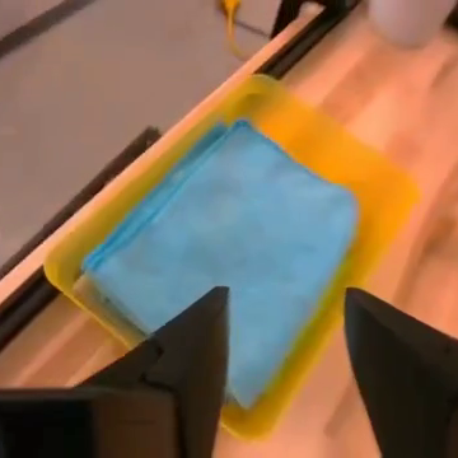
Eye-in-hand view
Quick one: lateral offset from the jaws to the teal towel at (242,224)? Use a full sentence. In the left-right direction, the teal towel is displaced from the claw by 1.7 cm to the left.
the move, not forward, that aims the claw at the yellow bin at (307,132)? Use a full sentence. Centering the claw on the yellow bin means moving it 4.8 cm to the right and 0.7 cm up.
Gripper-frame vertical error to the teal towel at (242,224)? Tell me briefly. It's 4.7 cm down.
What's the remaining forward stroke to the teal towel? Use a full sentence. In the gripper's forward direction, the gap from the tips to the teal towel measures 20.5 cm.
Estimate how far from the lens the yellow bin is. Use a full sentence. From the viewpoint of this photo, the yellow bin is 43.1 cm away.
